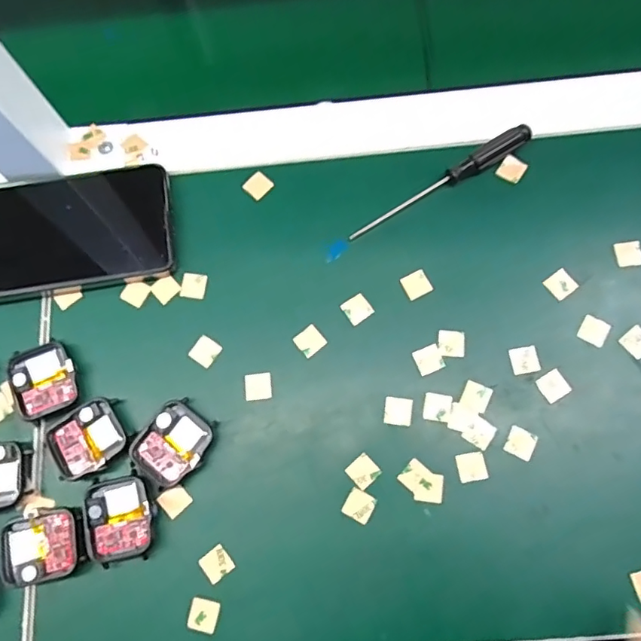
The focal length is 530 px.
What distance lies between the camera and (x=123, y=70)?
82.5cm

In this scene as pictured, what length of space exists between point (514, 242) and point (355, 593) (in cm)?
23.2

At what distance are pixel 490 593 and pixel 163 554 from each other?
0.18 m

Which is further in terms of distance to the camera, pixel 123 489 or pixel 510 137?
pixel 510 137

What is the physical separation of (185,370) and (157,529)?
0.306 ft

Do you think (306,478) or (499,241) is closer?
(306,478)

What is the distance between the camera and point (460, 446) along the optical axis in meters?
0.30

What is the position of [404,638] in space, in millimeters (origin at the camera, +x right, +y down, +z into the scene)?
(45, 169, 278)

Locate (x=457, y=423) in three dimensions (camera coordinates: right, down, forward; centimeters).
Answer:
(8.0, 6.0, 30.7)

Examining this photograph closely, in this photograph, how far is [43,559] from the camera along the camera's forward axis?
293 millimetres

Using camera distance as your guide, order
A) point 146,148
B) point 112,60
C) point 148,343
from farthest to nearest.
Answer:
1. point 112,60
2. point 146,148
3. point 148,343

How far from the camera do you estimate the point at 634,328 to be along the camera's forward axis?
31.6 centimetres

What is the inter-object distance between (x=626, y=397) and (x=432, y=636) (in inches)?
6.79

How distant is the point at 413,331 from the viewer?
325mm

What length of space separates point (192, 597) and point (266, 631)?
0.04 metres

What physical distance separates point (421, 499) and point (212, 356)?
0.491 ft

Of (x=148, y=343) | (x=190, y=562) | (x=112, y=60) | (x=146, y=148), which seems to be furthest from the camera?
(x=112, y=60)

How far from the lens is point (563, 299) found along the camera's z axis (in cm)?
32.5

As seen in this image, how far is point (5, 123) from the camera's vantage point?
30.9 centimetres

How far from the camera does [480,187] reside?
1.148 feet

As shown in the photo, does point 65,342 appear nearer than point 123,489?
No

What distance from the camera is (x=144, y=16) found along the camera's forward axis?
0.78 m

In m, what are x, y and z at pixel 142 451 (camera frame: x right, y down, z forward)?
(-0.103, 0.076, 0.306)
